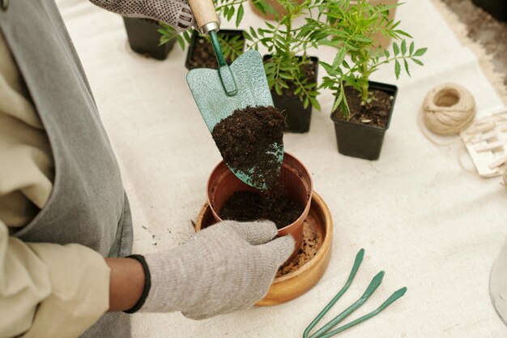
quick check: the black plastic nursery pot located at (362,132) or the white knit glove located at (216,269) closer to cam?
the white knit glove

depth check: the terracotta plastic pot located at (287,177) vs the point at (10,117), which is farther
the terracotta plastic pot located at (287,177)

I'd like the distance from the camera to the wooden tray located at (305,258). Spell it out.
ninety centimetres

